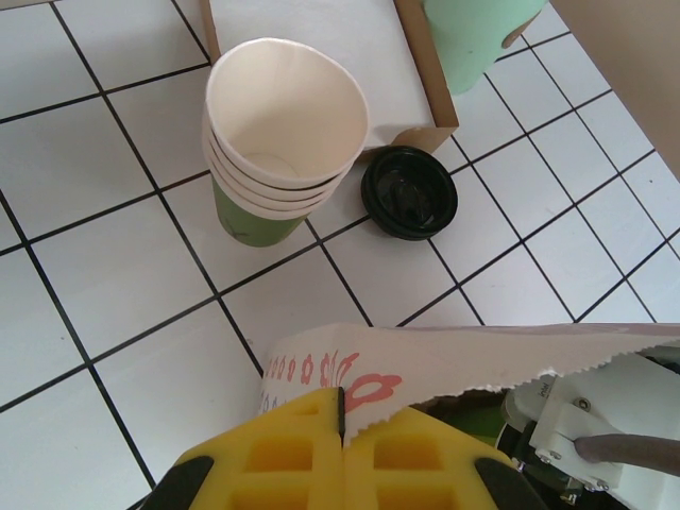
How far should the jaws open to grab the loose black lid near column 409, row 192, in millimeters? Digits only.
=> 90
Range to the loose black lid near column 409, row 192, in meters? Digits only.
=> 0.399
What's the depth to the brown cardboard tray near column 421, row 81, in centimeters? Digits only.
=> 42.8
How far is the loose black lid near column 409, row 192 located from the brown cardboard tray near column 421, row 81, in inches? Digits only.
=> 4.9
